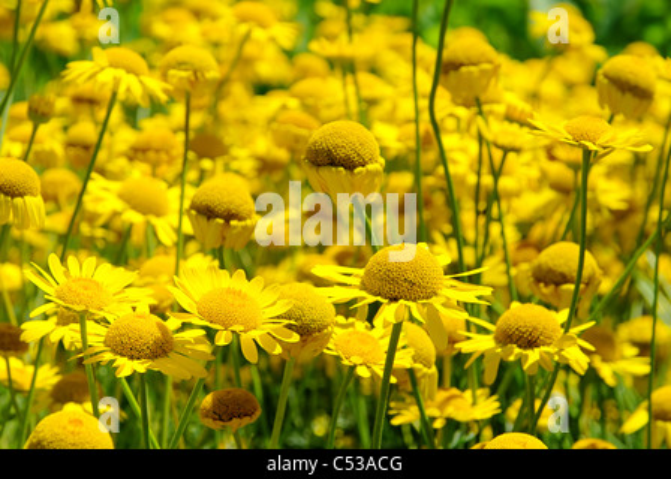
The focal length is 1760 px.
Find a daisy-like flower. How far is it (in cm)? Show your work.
Position in the image: (403, 288)
Edge pixels: (312, 271), (486, 303)
Apparent span = √((486 - 312)² + (303 - 271)²) = 177 px
Actual span ≈ 3.5 cm
Distance from the camera = focal length × actual span / apparent span = 1760 × 3.5 / 177 = 34.8 cm
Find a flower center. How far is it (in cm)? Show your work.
Position in the image: (403, 274)
Edge pixels: (364, 274), (442, 274)
Apparent span = 442 - 364 = 78 px
Actual span ≈ 1.5 cm
Distance from the camera = focal length × actual span / apparent span = 1760 × 1.5 / 78 = 33.8 cm
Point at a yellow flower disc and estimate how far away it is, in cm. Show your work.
Position in the image: (69, 433)
Edge pixels: (32, 433), (108, 433)
Apparent span = 108 - 32 = 76 px
Actual span ≈ 1.4 cm
Distance from the camera = focal length × actual span / apparent span = 1760 × 1.4 / 76 = 32.4 cm
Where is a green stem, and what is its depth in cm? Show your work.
Position in the image: (183, 183)
Edge pixels: (177, 274), (187, 92)
Apparent span = √((187 - 177)² + (274 - 92)²) = 182 px
Actual span ≈ 4.3 cm
Distance from the camera = focal length × actual span / apparent span = 1760 × 4.3 / 182 = 41.6 cm
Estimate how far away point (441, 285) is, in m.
0.346
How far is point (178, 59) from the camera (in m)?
0.454
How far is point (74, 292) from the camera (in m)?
0.353
